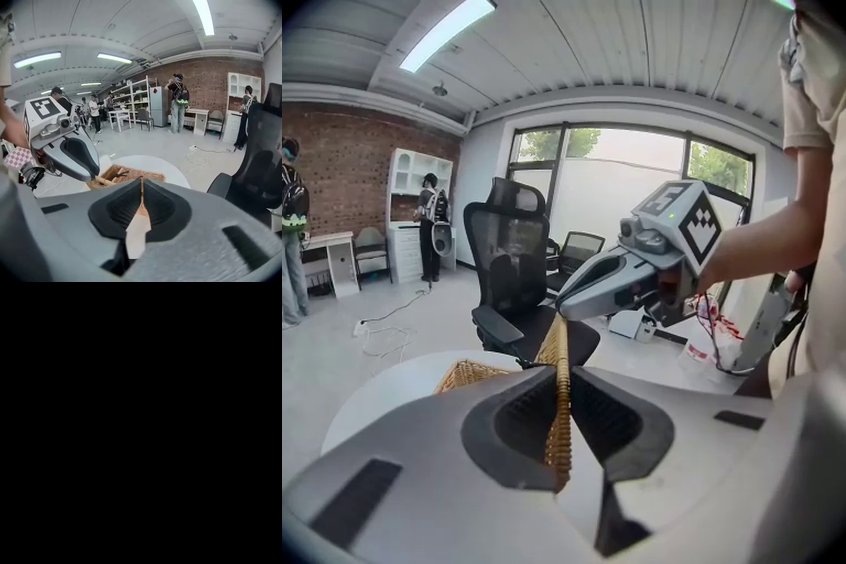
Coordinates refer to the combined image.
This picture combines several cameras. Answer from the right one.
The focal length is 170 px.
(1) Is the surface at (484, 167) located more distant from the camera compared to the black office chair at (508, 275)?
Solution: yes
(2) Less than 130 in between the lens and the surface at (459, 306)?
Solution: yes
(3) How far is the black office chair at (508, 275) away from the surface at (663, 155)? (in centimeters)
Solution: Around 233.6 cm.
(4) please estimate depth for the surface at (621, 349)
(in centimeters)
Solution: That's 155.0 cm.
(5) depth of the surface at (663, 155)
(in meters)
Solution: Depth: 1.605 m.
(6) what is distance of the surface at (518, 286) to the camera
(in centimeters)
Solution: I'd say 93.0 cm.
